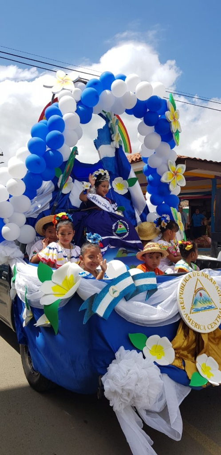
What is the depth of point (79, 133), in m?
4.547
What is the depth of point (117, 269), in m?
2.945
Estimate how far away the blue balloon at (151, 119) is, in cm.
481.2
